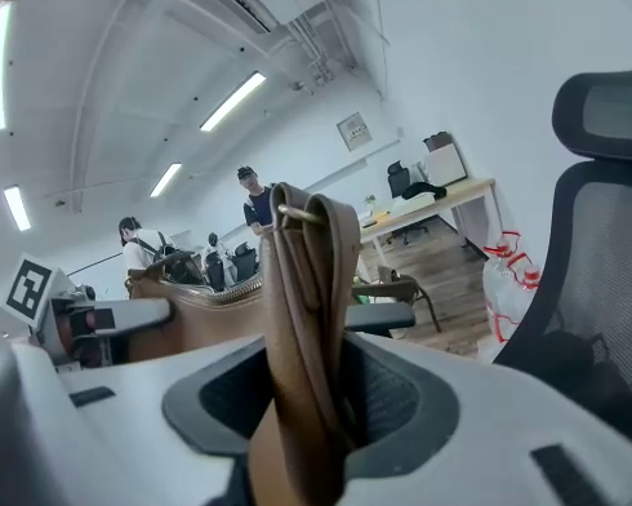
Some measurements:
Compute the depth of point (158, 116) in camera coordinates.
Depth: 2.19 m.

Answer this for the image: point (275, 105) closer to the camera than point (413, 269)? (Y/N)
N

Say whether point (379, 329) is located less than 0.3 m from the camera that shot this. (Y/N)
N

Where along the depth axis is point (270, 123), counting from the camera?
About 3.58 m.

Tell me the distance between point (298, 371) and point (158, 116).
Around 4.06 m.

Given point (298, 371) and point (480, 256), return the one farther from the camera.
Point (480, 256) is the more distant one.

